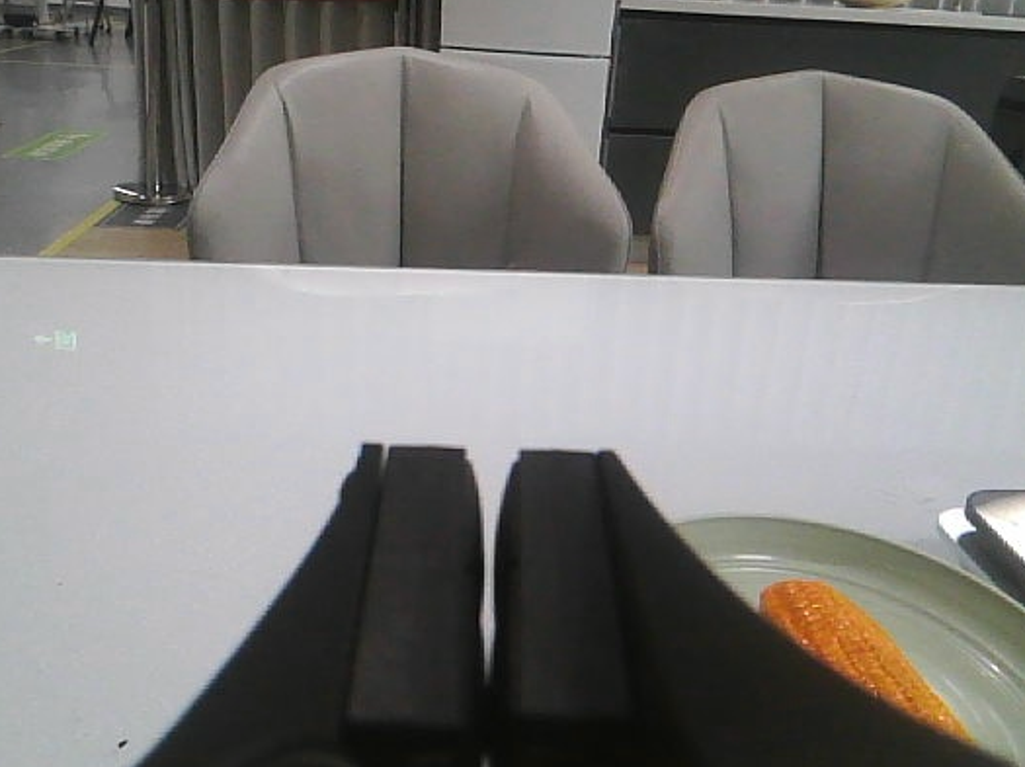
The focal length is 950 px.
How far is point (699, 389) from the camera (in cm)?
66.4
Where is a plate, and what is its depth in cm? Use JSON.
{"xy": [1016, 668], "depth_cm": 38.2}
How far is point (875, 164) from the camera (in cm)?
120.6
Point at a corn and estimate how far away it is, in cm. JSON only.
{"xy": [850, 646], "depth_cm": 34.5}
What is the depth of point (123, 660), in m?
0.381
